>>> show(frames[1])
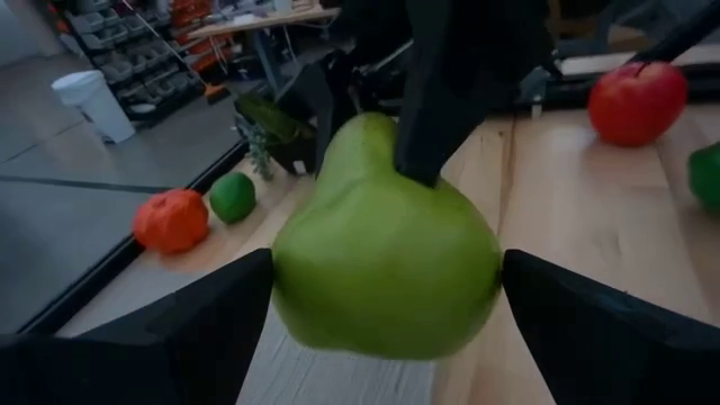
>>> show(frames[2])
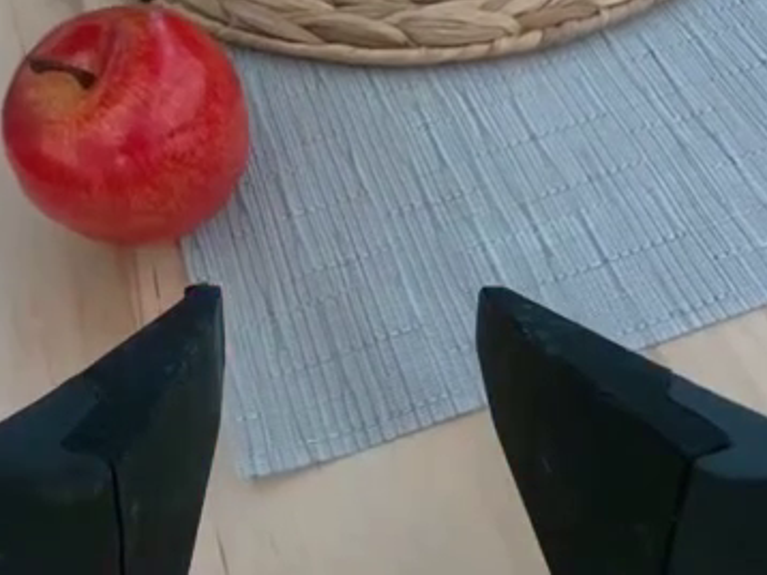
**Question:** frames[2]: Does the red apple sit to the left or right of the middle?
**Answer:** Left.

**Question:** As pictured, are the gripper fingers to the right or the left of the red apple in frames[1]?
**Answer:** Left.

